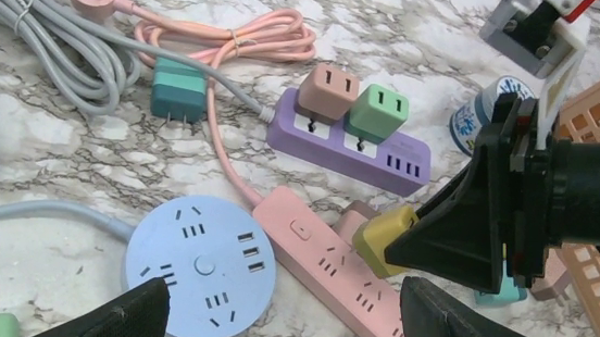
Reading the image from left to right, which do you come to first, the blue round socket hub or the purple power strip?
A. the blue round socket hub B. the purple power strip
A
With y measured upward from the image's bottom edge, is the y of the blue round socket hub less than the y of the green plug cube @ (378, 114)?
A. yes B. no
A
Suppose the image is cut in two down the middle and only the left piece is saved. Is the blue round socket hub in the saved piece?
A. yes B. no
A
